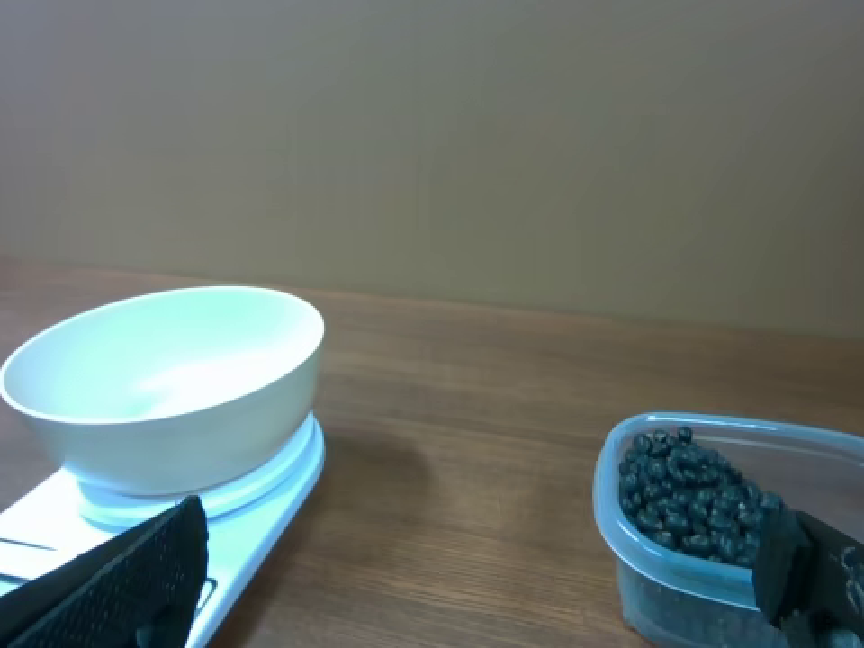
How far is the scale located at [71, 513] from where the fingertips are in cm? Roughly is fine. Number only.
33
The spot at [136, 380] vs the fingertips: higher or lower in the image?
higher
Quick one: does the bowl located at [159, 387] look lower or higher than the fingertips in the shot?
higher
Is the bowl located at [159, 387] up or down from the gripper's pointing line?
down
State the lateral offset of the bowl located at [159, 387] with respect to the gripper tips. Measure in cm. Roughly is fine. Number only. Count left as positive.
+23
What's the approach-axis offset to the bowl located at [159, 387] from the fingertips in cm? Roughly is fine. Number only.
26
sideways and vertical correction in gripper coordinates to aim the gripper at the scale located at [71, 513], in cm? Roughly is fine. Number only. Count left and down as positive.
(+23, +16)
